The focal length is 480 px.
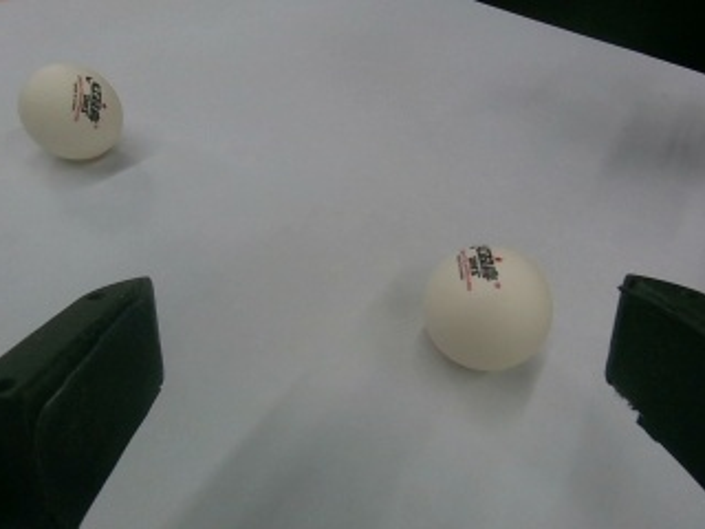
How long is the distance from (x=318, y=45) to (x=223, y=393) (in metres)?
0.29

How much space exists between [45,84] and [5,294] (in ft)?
0.29

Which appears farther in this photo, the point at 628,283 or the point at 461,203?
the point at 461,203

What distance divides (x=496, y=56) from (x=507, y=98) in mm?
81

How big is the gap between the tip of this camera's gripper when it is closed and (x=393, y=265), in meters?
0.08

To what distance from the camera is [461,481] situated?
13.5 cm

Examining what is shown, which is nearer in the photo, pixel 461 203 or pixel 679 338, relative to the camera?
pixel 679 338

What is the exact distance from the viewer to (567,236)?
0.23m

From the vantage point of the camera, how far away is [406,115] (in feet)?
0.95

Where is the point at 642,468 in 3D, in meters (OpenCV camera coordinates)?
(0.088, 0.062, 0.147)

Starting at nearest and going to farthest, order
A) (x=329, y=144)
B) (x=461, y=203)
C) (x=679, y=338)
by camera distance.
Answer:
(x=679, y=338)
(x=461, y=203)
(x=329, y=144)

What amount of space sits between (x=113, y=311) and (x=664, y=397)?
0.09 metres

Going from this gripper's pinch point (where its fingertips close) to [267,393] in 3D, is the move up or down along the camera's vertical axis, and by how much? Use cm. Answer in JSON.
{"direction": "down", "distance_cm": 3.2}

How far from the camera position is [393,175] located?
24.1 cm

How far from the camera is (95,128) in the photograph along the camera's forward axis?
0.633 feet

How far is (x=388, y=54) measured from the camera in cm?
35.9

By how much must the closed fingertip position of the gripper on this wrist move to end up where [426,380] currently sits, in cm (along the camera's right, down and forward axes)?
(1.9, 3.0, 4.4)

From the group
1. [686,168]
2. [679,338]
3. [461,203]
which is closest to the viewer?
[679,338]

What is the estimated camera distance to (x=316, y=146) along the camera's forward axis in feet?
0.82

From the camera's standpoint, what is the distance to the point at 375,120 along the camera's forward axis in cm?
28.1

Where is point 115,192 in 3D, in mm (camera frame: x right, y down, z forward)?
(-102, -31, 200)

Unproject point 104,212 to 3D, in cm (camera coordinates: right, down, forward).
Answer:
(-10.1, -2.1, 19.1)

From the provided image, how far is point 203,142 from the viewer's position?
0.780 feet

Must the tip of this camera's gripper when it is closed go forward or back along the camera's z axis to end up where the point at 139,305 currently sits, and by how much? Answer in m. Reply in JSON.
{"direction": "back", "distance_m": 0.034}

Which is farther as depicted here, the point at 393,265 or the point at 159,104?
the point at 159,104

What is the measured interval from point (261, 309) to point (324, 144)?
4.62 inches

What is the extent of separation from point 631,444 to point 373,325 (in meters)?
0.09
